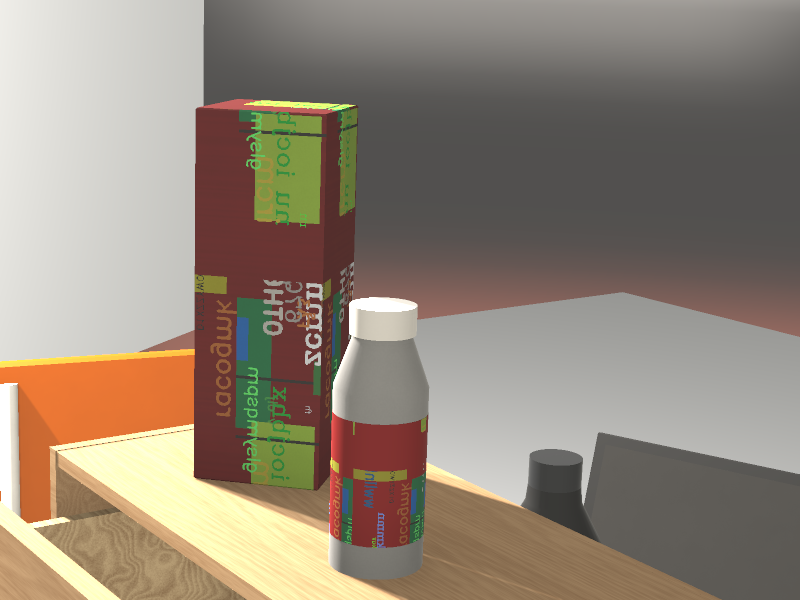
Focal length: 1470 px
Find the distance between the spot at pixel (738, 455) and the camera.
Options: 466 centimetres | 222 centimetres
466 centimetres
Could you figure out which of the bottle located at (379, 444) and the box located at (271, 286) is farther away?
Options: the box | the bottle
the box
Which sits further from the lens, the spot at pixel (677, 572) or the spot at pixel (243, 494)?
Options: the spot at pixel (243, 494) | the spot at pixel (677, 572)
the spot at pixel (677, 572)
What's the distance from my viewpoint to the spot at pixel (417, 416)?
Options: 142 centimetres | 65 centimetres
65 centimetres
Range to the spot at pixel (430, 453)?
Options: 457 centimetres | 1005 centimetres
457 centimetres
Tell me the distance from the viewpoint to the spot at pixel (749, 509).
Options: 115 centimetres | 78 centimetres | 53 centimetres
115 centimetres
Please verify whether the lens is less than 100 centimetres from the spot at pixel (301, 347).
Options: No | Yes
Yes
